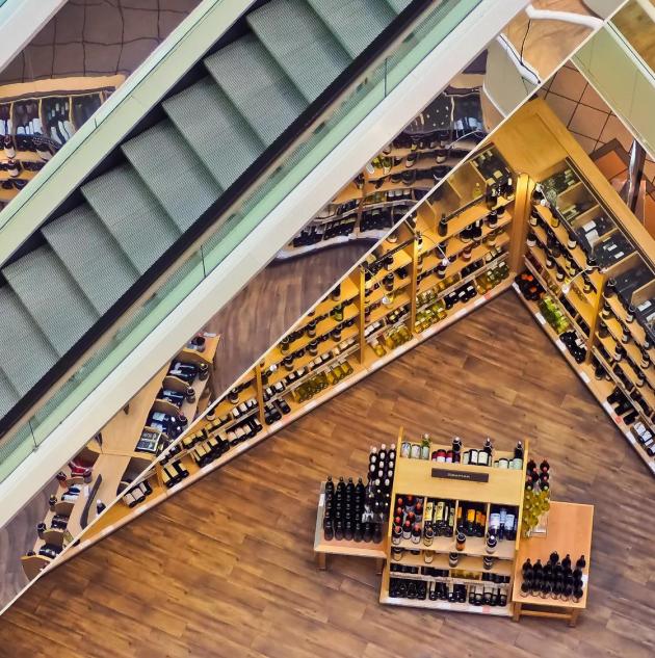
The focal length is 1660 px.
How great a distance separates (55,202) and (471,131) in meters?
3.15

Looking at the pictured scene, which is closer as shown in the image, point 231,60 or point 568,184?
point 231,60

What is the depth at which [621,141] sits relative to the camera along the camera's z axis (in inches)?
607

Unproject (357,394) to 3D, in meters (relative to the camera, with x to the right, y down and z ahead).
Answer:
(0.28, 0.61, 15.59)

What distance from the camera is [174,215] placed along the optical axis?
1201cm

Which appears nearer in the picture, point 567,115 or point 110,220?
point 110,220

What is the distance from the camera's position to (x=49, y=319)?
12.2 metres

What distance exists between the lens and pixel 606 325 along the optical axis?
48.4ft

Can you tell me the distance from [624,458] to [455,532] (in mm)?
2188

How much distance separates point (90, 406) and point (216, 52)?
273cm

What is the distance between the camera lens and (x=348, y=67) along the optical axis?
1178cm

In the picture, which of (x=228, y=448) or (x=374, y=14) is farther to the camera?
(x=228, y=448)

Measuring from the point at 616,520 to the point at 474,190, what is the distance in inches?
127

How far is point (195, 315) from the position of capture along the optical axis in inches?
466

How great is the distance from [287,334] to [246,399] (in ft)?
3.76

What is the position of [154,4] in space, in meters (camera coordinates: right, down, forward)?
(-1.37, -2.56, 13.13)

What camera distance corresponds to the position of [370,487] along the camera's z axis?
14102 millimetres

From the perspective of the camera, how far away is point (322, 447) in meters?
15.3

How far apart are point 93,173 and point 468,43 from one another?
289 cm

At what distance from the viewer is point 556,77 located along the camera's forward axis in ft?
51.2

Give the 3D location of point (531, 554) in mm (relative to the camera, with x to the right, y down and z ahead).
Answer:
(1733, 1914, 14102)
